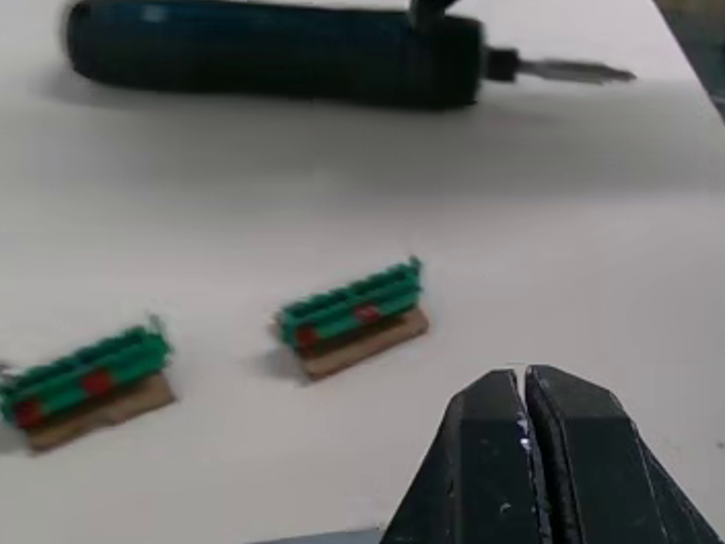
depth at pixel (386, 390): 23 cm.
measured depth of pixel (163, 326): 25 cm.
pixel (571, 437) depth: 7 cm.
